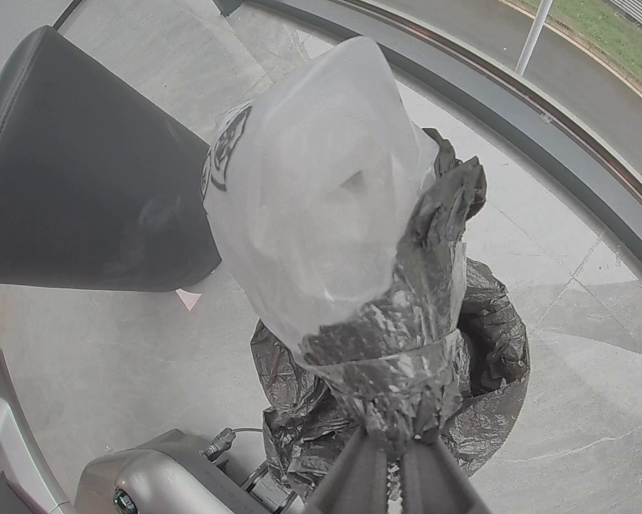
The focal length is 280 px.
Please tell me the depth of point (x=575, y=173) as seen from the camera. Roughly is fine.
about 13 in

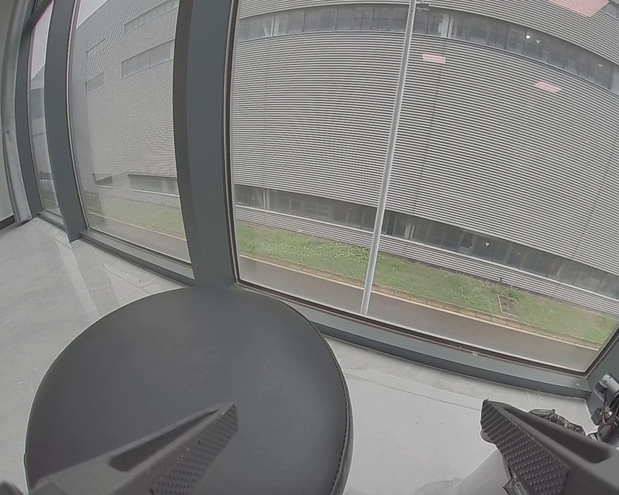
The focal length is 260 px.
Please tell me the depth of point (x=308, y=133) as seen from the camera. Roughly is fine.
about 26 in

